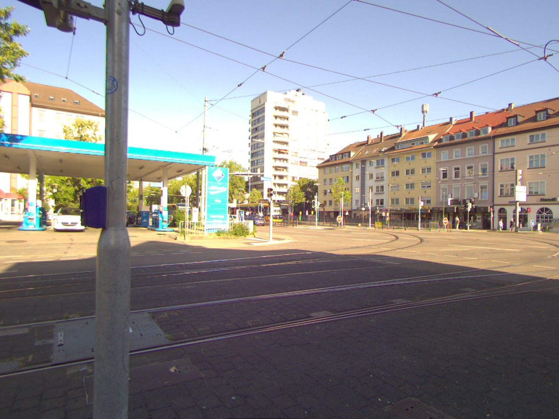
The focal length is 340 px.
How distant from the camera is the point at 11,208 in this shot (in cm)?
4465

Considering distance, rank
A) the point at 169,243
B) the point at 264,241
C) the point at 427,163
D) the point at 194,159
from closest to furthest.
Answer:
1. the point at 169,243
2. the point at 264,241
3. the point at 194,159
4. the point at 427,163

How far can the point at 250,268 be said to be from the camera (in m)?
8.18

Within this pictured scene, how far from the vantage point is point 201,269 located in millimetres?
8133

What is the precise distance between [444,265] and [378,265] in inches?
71.4

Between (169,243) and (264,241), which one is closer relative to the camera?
(169,243)

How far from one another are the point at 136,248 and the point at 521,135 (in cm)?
5871

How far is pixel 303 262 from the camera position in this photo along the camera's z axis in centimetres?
955

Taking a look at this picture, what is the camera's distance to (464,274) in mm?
8128

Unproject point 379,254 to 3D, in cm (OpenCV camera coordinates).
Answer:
(344, 148, 1199)

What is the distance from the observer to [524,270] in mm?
9134

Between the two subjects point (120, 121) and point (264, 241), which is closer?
point (120, 121)

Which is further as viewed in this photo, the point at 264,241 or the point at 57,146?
the point at 57,146

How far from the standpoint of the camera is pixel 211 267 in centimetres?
839

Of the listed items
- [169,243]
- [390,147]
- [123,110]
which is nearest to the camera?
[123,110]

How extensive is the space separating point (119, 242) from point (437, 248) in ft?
43.8

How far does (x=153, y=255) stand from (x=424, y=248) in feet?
34.0

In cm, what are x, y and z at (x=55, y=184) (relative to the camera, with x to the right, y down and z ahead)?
(-3182, -345, 4739)

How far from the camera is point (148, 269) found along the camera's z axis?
7.90 m

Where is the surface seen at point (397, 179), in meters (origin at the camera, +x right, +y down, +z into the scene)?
(23.91, -5.85, 71.56)

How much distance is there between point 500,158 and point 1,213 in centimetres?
6982

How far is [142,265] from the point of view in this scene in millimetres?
8410

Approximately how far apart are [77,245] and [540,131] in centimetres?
6071
